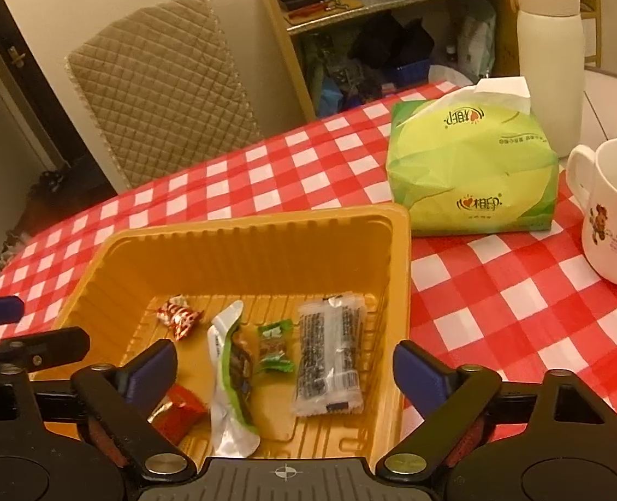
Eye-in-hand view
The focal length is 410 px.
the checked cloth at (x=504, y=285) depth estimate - 0.276 meters.
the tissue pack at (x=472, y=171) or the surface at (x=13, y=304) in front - The surface at (x=13, y=304).
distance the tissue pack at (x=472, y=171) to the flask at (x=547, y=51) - 0.154 meters.
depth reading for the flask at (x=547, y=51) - 0.286 meters.
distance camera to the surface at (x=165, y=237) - 0.331 meters.
